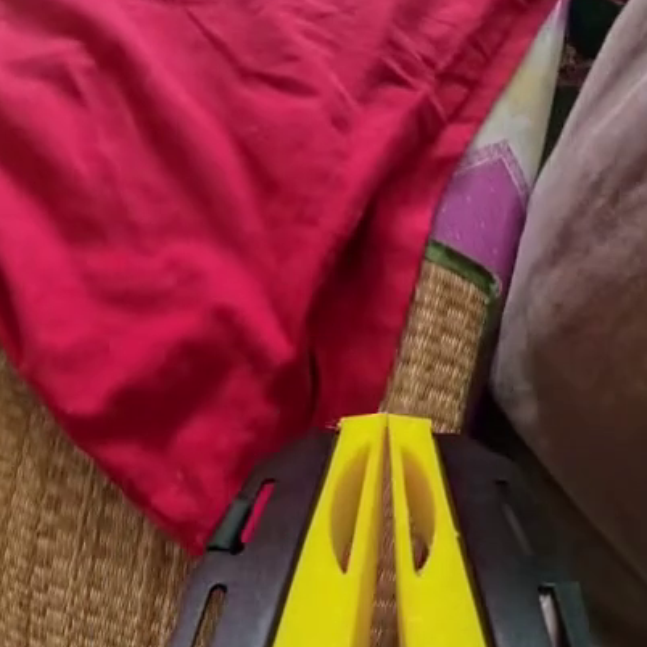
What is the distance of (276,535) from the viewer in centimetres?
8.1

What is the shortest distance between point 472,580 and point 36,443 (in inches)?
10.19

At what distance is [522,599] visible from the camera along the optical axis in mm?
62

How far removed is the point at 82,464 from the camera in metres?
0.234

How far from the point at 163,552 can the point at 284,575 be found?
19.1 centimetres

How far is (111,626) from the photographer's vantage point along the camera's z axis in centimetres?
21.0

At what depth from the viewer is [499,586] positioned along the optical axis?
0.213ft

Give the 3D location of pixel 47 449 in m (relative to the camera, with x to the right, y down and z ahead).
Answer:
(-0.164, 0.065, 0.234)

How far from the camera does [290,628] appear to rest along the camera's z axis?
0.062m

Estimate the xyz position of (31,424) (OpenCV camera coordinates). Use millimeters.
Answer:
(-175, 51, 237)

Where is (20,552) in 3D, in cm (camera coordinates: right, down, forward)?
(-18.8, 12.5, 21.7)

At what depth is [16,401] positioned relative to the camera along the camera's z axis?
240 millimetres

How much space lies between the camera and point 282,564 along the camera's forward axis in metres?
0.074

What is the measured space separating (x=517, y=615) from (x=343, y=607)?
0.098 ft

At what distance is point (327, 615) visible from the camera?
0.212 feet
